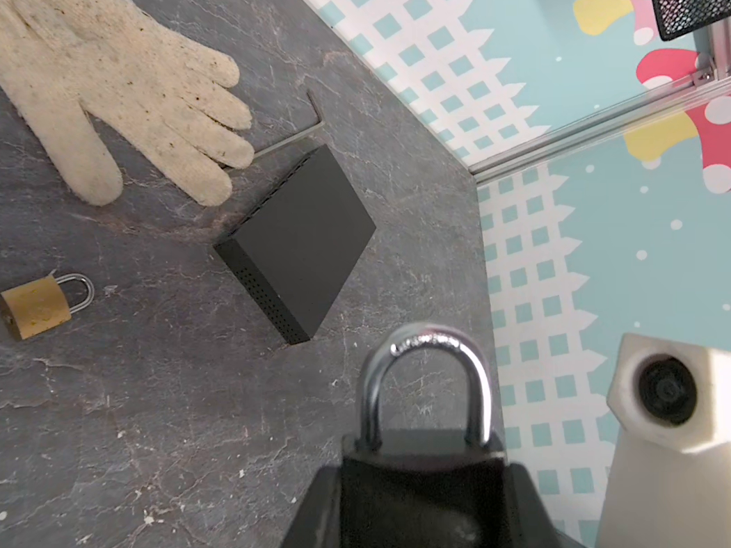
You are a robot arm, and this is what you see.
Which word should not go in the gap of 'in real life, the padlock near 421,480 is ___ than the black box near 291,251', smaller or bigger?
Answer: bigger
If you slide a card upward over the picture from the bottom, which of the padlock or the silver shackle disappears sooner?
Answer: the padlock
